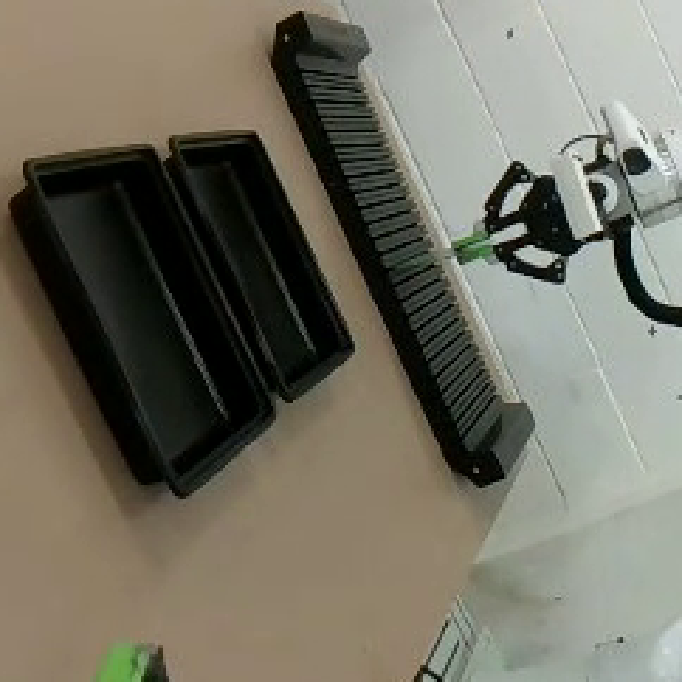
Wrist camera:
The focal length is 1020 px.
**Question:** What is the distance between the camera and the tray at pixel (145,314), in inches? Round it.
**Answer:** About 23 in.

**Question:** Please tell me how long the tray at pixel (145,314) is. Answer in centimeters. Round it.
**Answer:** About 19 cm.

